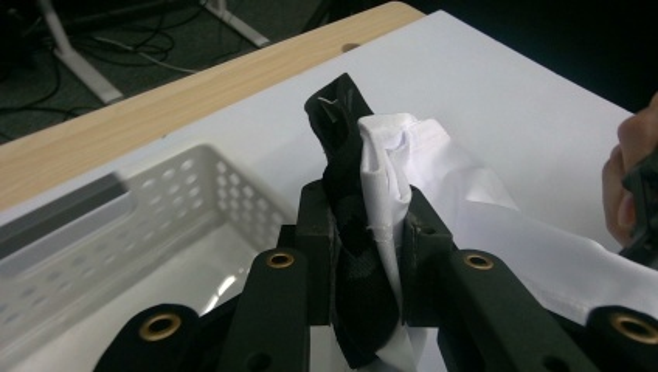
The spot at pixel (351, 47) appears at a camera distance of 21.8 in.
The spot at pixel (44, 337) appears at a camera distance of 8.8 in.
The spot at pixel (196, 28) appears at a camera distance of 65.5 in.
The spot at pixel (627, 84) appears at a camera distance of 23.9 in.
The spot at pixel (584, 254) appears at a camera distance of 4.5 in.
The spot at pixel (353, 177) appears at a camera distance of 3.6 in.
